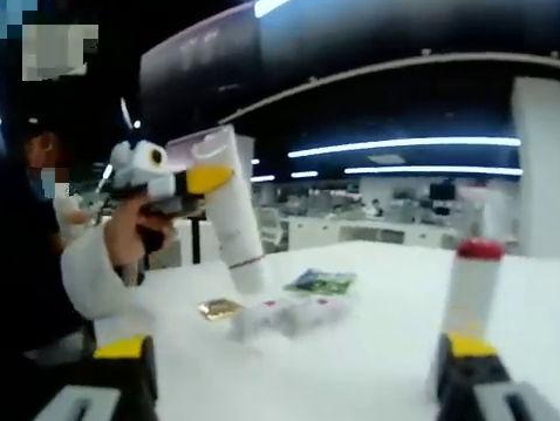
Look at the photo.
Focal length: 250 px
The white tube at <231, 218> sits 25.3 cm from the camera.
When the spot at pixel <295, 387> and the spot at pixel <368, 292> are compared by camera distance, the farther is the spot at pixel <368, 292>.
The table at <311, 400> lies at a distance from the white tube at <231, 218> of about 18.9 cm.
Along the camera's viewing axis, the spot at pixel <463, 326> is 11.9 cm out.
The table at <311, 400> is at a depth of 15.0 cm.
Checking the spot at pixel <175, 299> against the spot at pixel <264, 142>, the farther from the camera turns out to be the spot at pixel <264, 142>.
